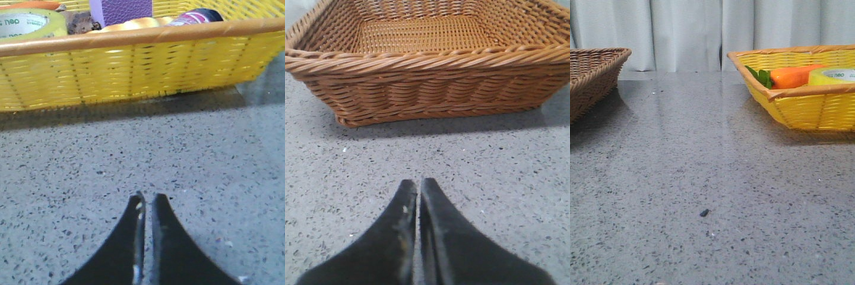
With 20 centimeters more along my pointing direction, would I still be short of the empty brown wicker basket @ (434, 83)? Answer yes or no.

No

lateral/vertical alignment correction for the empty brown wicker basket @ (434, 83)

Right 1 centimeter, then up 3 centimeters

